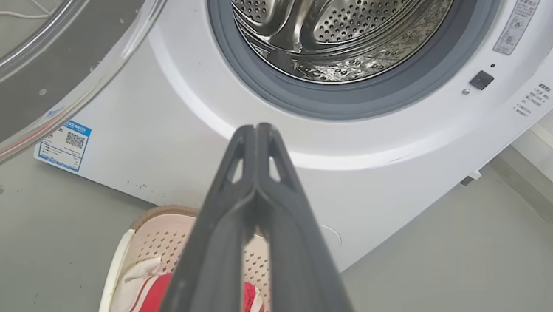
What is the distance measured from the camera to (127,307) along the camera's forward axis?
0.497 m

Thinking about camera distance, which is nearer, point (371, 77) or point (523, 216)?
point (371, 77)

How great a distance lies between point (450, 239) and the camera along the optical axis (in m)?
1.113

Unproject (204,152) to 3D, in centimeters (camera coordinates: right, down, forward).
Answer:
(-11.0, -0.5, 55.5)

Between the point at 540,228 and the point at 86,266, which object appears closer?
the point at 86,266

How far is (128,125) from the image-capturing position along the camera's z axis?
1.727ft

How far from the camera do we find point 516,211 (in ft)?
4.833

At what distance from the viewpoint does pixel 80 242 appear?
1.883 feet

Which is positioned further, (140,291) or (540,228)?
(540,228)

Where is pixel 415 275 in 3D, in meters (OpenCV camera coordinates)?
(0.337, 0.289, 0.933)

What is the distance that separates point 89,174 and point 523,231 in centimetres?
148.0

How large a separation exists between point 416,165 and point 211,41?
1.140ft

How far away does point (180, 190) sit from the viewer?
2.017 feet

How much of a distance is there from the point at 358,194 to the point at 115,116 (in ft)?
1.292

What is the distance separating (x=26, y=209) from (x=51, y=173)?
77mm

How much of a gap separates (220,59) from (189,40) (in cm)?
4.7

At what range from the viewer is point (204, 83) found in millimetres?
494

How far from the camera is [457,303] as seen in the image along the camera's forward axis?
3.072 ft

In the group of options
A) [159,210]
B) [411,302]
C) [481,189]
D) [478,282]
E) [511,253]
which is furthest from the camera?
[481,189]

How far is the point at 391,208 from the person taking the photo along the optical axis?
2.042 feet

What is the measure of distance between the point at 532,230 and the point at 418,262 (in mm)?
765

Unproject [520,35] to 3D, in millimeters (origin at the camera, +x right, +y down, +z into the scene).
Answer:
(297, -146, 434)

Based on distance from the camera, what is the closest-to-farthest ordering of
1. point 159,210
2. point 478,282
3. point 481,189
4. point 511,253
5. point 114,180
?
point 159,210 < point 114,180 < point 478,282 < point 511,253 < point 481,189
